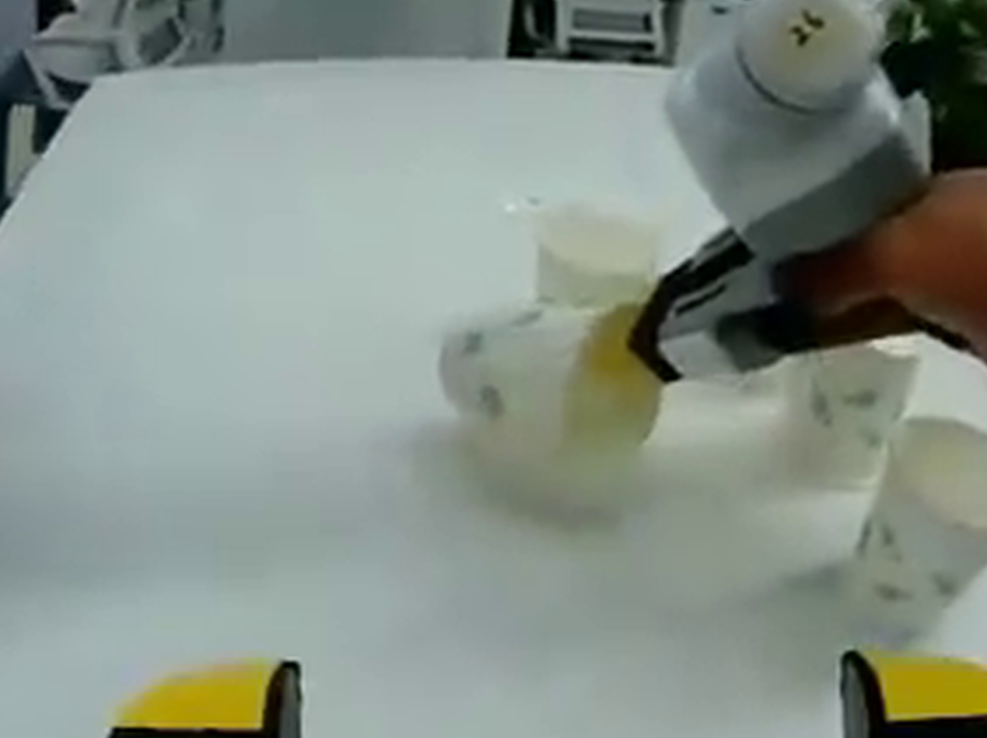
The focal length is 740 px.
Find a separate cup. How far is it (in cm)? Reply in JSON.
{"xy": [593, 253], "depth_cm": 41.0}
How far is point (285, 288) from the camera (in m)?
0.494
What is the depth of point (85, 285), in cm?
45.9
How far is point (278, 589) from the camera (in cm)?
28.7
